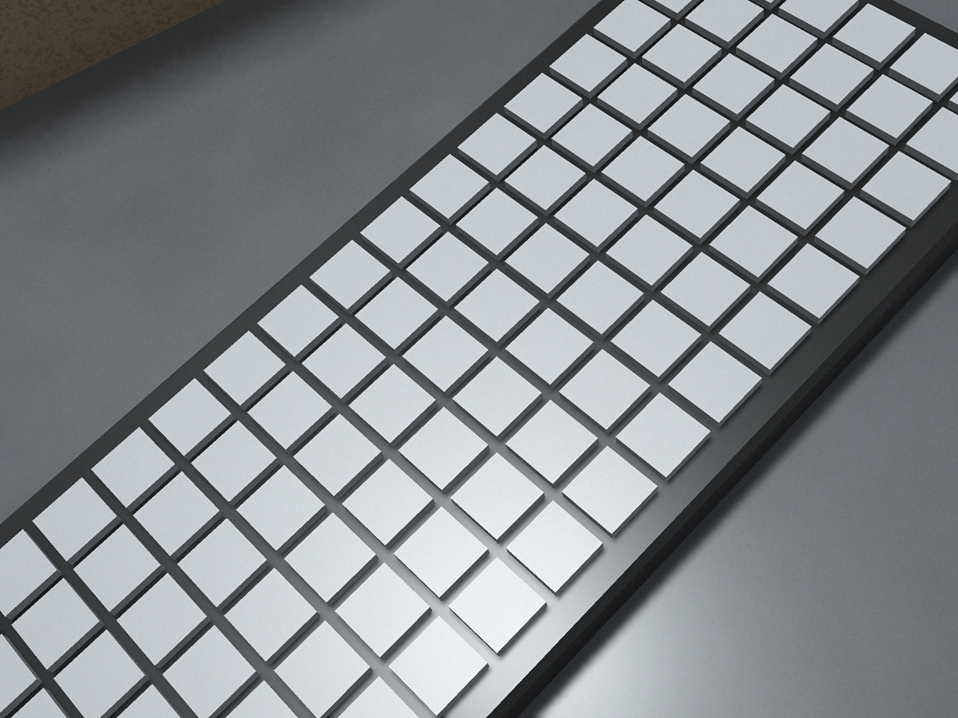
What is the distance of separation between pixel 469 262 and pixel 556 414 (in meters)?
0.05

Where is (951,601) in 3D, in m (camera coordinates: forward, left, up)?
(0.277, -0.108, -0.056)

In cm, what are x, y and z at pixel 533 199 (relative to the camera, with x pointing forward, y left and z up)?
(33.0, -1.5, 4.4)

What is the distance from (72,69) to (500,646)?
25.3 centimetres

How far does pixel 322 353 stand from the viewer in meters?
0.32

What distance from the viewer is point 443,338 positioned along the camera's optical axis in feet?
1.03

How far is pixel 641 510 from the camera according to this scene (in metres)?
0.28

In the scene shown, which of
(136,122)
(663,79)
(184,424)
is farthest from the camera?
(136,122)

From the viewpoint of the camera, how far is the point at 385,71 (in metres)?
0.39

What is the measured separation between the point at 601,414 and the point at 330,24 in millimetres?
180

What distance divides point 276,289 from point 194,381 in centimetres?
3.5

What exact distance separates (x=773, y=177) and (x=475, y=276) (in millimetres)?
85

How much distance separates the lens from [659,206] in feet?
1.06

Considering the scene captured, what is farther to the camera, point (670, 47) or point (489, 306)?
point (670, 47)

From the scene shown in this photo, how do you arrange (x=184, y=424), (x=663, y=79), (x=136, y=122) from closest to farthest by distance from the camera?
(x=184, y=424)
(x=663, y=79)
(x=136, y=122)

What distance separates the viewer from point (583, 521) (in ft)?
0.94

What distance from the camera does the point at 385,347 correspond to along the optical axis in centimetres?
31.8

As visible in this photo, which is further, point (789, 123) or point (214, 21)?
point (214, 21)

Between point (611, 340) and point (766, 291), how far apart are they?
0.04 meters

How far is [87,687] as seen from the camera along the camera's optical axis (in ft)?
0.92

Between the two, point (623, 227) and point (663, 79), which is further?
point (663, 79)

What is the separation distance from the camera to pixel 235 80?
393 millimetres

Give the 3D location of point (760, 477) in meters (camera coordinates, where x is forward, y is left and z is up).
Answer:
(0.299, -0.070, -0.029)
